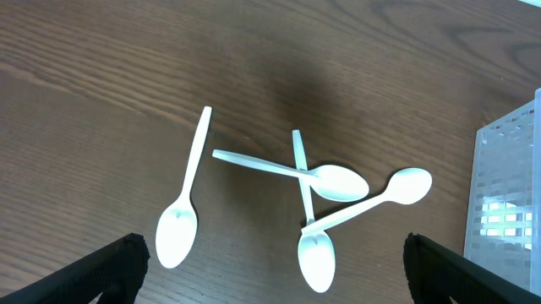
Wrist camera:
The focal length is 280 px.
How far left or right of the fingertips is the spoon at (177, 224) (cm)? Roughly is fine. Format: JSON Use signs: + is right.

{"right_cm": -9}

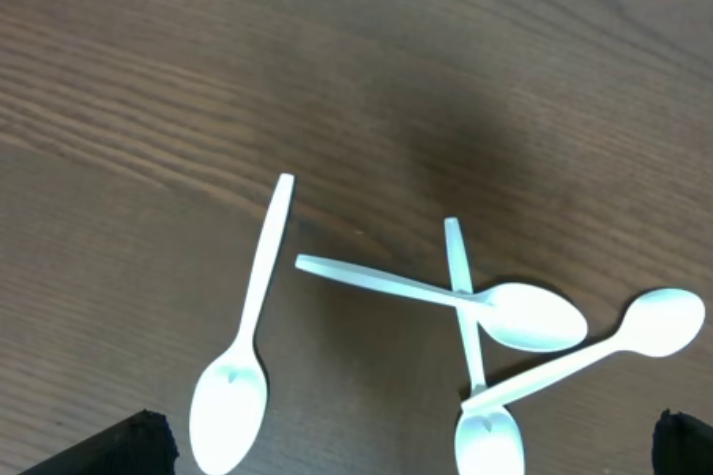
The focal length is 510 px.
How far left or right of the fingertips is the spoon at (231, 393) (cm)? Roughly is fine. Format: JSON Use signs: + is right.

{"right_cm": -9}

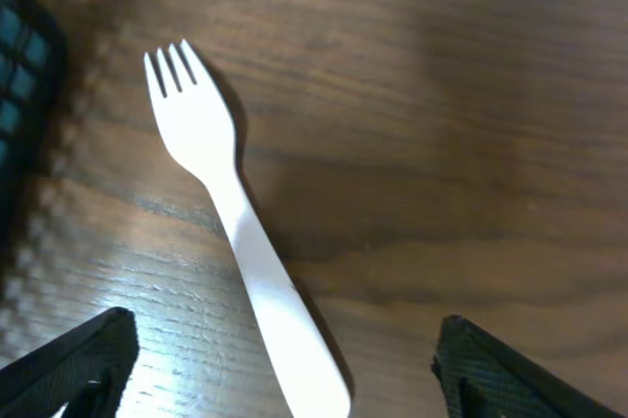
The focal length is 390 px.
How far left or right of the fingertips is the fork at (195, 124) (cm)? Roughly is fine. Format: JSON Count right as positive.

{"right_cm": -3}

